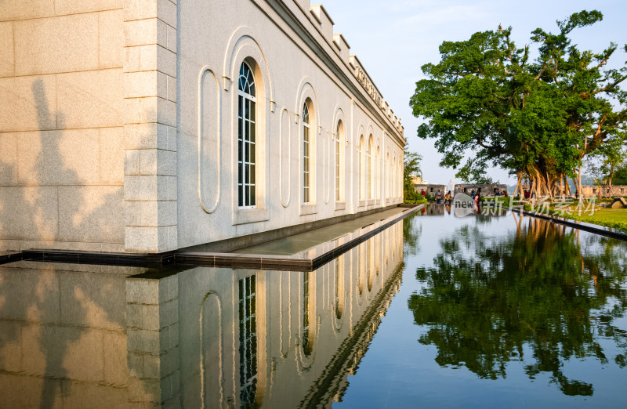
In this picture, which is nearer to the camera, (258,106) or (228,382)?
(228,382)

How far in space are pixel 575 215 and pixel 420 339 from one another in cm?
2308

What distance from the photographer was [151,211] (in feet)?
25.3

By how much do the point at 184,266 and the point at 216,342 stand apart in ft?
14.1

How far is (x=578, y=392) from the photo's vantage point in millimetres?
3139

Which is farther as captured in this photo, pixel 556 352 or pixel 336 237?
pixel 336 237

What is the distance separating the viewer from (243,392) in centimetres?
301

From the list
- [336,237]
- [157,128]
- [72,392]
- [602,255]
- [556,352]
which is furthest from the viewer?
[336,237]

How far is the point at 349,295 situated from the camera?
5992 mm

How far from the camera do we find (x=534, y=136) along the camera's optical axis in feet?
100

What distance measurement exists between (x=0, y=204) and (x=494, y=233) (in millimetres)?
14212

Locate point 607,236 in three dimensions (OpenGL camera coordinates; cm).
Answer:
(949, -103, -1491)

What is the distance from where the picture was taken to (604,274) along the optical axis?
7801mm

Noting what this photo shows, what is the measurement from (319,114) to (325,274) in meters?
10.5

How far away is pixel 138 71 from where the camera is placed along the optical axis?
7.77m

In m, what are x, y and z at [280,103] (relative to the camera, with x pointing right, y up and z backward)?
(-0.91, 2.86, -12.98)

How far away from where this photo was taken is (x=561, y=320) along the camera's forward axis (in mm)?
4926

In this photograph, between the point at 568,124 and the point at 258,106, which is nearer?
the point at 258,106

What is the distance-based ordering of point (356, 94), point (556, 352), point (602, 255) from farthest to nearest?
point (356, 94), point (602, 255), point (556, 352)

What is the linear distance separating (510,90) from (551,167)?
6.57 m

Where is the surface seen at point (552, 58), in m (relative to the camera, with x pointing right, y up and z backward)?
(17.57, 10.72, -33.84)

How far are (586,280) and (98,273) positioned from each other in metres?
7.68

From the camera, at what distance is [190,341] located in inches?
158
